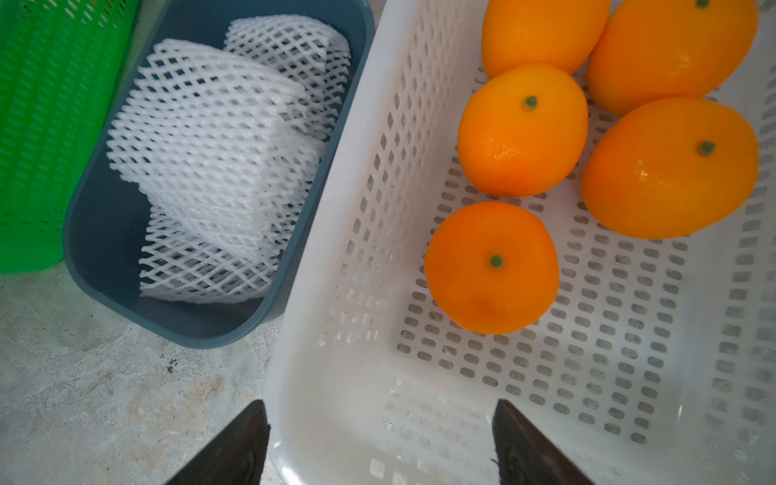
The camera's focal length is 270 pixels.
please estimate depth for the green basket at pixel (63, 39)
About 23.2 cm.
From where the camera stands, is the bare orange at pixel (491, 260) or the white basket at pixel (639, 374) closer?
The bare orange.
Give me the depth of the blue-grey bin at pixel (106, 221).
About 20.3 cm.
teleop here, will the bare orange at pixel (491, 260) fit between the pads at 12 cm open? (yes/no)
Yes.
